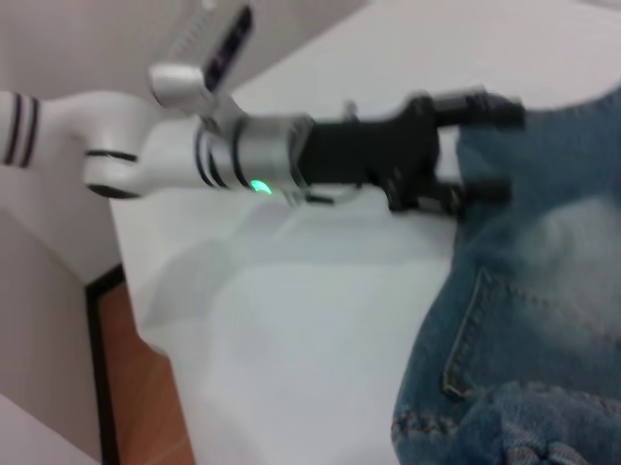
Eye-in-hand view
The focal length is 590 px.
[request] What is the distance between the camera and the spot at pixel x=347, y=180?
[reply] 441 mm
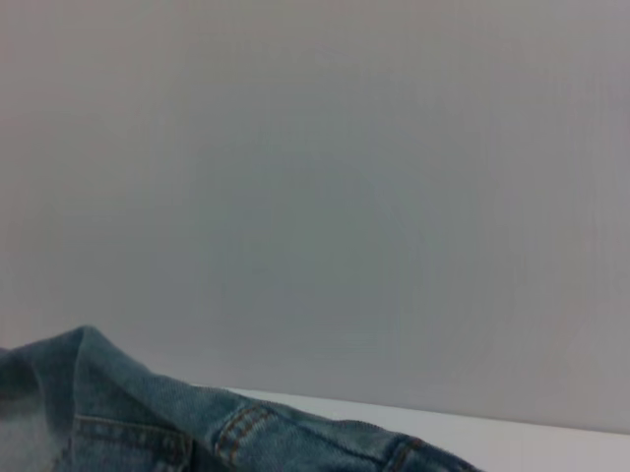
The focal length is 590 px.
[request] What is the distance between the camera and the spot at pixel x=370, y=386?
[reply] 423 mm
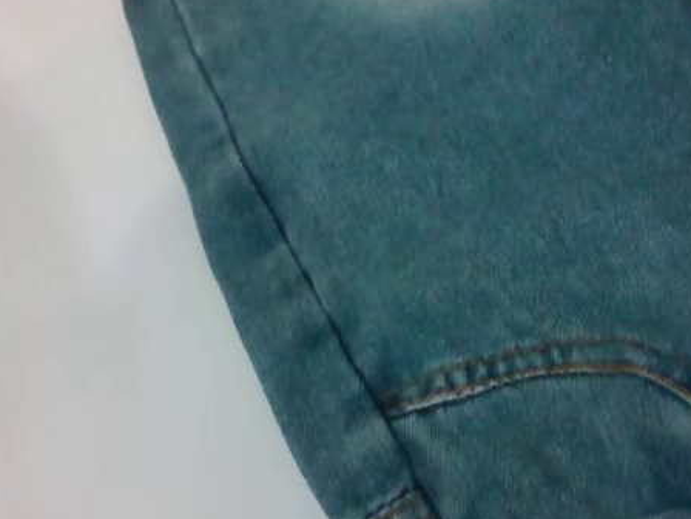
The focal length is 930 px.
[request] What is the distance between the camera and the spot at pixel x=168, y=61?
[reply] 367 mm
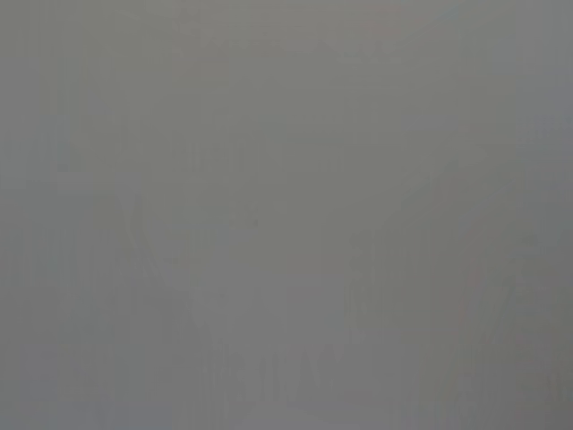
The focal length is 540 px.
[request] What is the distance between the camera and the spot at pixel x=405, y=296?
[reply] 186 mm
